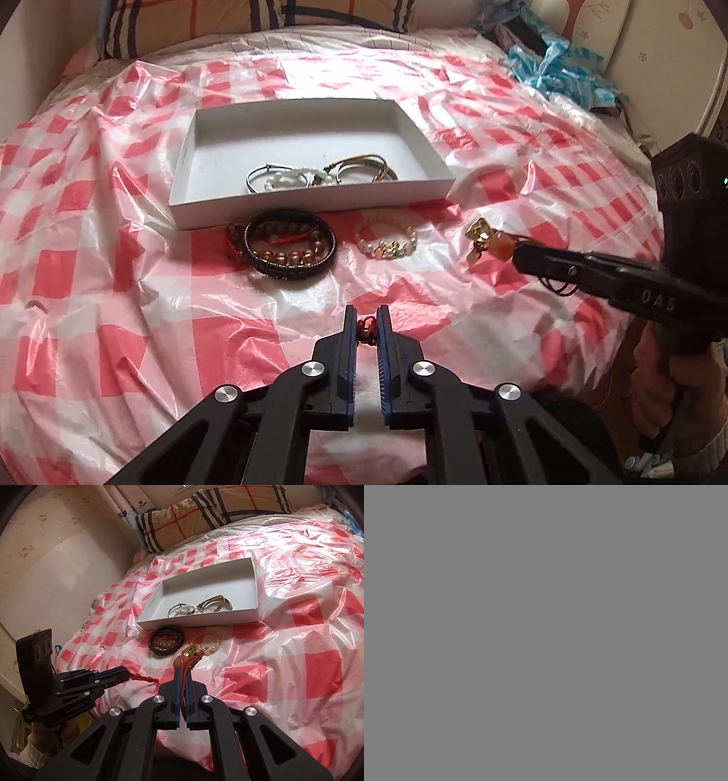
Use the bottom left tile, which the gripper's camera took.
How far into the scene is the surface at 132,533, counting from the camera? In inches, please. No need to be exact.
41 inches or so.
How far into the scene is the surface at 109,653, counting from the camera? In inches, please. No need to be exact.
15 inches or so.
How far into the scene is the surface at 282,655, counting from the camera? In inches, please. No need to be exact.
5 inches or so.
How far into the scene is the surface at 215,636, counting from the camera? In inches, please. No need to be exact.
10 inches or so.
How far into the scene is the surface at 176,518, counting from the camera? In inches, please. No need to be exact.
28 inches or so.
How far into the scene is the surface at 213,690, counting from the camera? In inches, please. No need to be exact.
6 inches or so.
